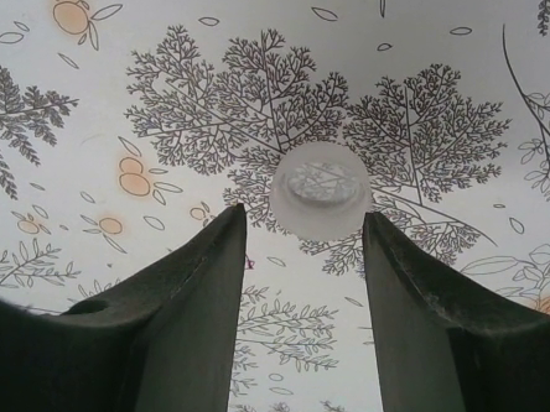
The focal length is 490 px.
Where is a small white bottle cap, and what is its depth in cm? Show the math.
Location: (320, 201)
Edge pixels: (271, 191), (369, 191)
Size in the image = 369 − 271 = 98 px
Real size ≈ 3.4 cm
Distance from the camera = focal length × real size / size in the image = 490 × 3.4 / 98 = 17.0 cm
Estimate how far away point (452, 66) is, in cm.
14.1
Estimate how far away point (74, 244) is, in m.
0.19
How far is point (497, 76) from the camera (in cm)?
14.2
